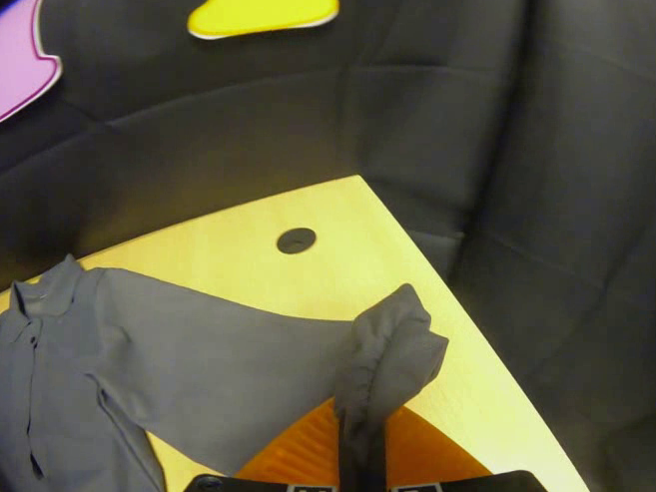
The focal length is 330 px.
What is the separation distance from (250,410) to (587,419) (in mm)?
582

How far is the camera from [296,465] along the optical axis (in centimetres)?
8.2

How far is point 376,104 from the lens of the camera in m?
0.43

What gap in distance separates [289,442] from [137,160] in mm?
426

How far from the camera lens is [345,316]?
0.999 ft

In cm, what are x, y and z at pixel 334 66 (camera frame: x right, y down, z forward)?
(0.4, -26.7, 35.9)

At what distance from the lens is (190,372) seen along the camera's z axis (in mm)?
268

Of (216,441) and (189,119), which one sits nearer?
(216,441)

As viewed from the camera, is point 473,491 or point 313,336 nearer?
point 473,491

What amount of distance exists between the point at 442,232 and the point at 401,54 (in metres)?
0.35

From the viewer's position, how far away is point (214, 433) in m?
0.21

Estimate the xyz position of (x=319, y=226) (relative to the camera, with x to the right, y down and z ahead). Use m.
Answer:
(-0.012, -0.031, 0.434)

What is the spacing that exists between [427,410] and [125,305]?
1.202 feet

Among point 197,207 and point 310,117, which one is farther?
point 197,207

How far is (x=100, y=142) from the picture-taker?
0.32 m

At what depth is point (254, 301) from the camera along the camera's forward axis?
0.34 meters

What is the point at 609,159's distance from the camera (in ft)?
0.91

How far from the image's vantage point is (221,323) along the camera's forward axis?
1.021ft

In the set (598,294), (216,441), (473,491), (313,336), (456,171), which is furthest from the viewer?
(456,171)

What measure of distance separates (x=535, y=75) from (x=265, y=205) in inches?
18.38

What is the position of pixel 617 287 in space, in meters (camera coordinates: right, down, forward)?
(0.405, 0.060, 0.311)

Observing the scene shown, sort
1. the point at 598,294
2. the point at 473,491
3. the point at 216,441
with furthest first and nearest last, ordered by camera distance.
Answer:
the point at 598,294 → the point at 216,441 → the point at 473,491

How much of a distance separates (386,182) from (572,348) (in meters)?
0.45
